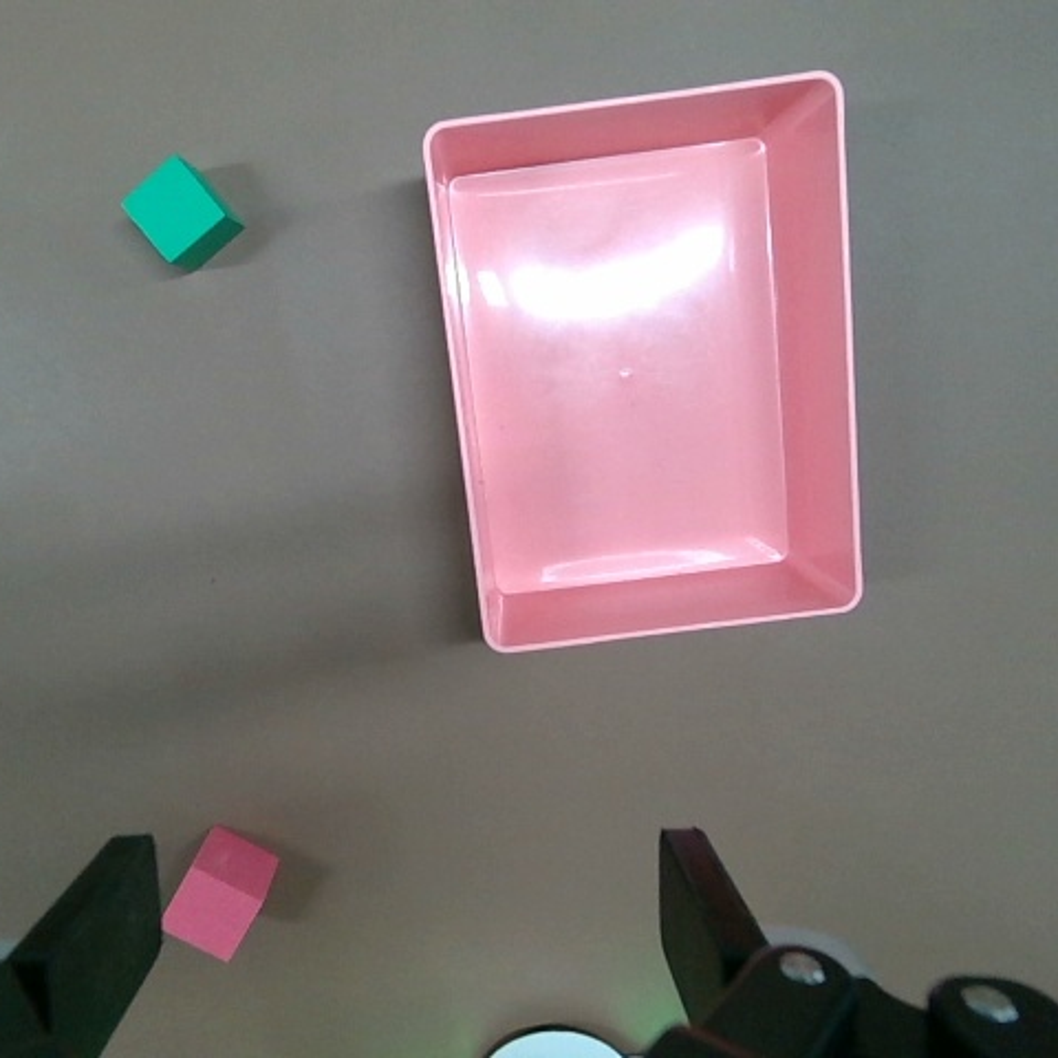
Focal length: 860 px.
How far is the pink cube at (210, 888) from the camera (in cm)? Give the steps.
Real size ≈ 6.0 cm
Opposite edges: (185, 875), (257, 913)
Size in the image = sqrt((257 - 185)^2 + (913 - 875)^2) = 81 px
Depth = focal length * real size / size in the image = 860 * 6.0 / 81 = 63.7 cm
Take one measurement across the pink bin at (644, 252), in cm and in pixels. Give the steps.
Real size ≈ 32.8 cm
Opposite edges: (629, 100), (695, 627)
Size in the image = sqrt((695 - 629)^2 + (627 - 100)^2) = 531 px
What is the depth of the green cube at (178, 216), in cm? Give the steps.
Real size ≈ 5.3 cm
Opposite edges: (150, 241), (211, 188)
Size in the image = sqrt((211 - 150)^2 + (241 - 188)^2) = 81 px
Depth = focal length * real size / size in the image = 860 * 5.3 / 81 = 56.3 cm
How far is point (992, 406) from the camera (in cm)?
61.1
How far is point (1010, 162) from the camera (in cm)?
57.6
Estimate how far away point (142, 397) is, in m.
0.617
